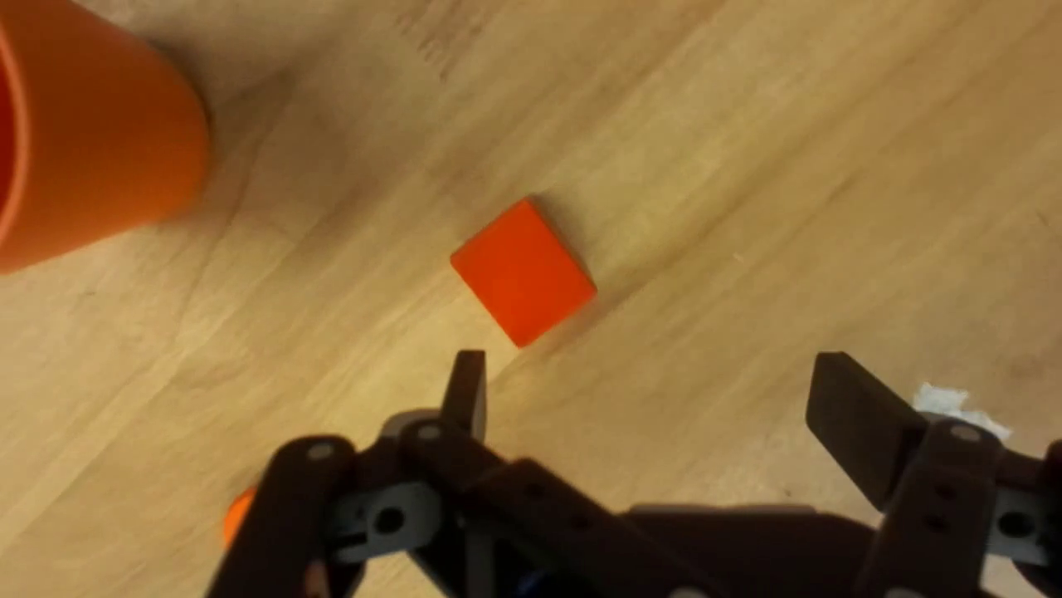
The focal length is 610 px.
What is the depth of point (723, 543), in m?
0.089
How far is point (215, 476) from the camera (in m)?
0.217
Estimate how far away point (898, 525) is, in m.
0.083
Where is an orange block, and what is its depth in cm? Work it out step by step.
Position in the image: (524, 272)
Edges: (487, 225), (562, 321)
Apparent span = √((562 − 487)² + (321 − 225)²) = 122 px
Physical span ≈ 3.3 cm
Distance from the camera = focal length × physical span / apparent span = 610 × 3.3 / 122 = 16.5 cm
